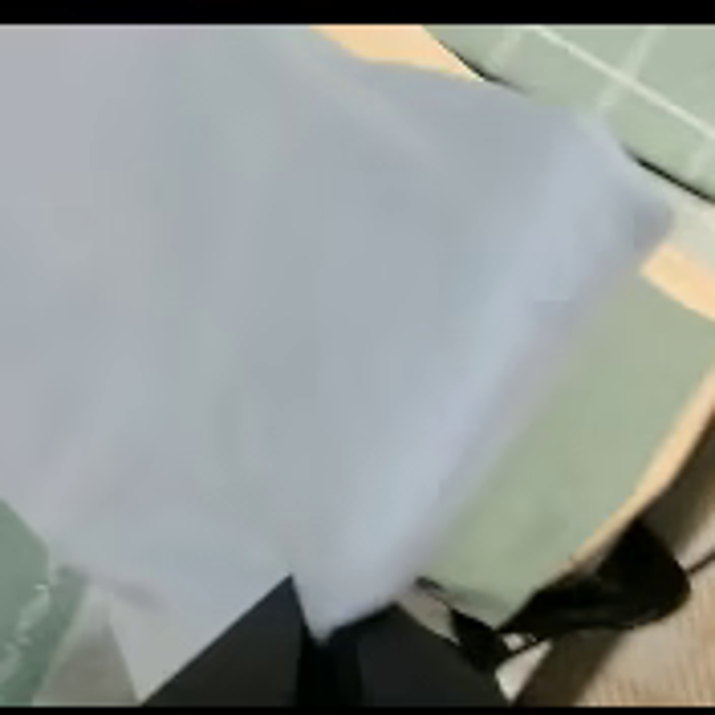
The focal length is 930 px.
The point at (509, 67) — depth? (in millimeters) around 341mm
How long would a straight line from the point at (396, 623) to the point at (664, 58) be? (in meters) around 0.259m
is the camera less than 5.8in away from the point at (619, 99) no
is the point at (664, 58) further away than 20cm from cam yes
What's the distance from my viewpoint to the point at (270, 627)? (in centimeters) around 15.7cm
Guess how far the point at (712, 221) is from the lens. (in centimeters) around 35.2cm
